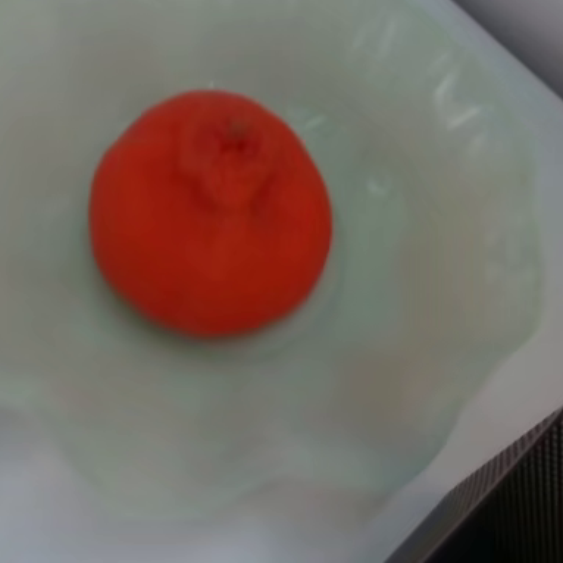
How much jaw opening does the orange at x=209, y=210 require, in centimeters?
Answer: 8.4 centimeters
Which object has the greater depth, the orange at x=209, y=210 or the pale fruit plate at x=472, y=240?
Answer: the pale fruit plate
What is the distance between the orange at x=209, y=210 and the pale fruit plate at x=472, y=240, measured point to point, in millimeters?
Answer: 113 millimeters
